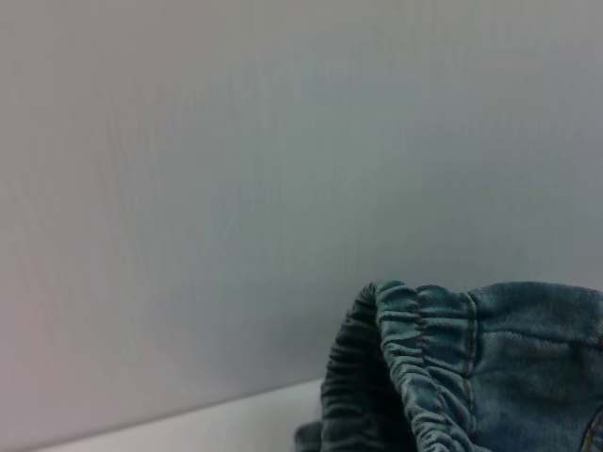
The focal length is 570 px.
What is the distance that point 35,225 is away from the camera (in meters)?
0.23

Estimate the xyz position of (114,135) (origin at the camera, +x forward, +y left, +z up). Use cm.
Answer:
(21.9, 6.9, 3.6)

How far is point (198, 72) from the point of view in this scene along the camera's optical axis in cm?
21.5

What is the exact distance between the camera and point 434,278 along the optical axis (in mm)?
315

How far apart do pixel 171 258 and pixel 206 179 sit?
0.138ft

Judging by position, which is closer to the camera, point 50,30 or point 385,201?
point 50,30

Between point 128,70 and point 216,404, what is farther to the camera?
point 216,404

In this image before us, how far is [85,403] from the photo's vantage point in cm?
29.0

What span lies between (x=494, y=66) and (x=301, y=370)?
18.8 cm

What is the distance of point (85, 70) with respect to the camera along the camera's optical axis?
204mm

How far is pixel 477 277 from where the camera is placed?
1.065 ft

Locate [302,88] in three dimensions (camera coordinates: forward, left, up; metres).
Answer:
(0.230, -0.003, 0.057)

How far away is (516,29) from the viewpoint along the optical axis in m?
0.24

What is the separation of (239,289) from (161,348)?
0.163 feet

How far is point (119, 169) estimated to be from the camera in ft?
0.74

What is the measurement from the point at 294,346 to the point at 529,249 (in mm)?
143
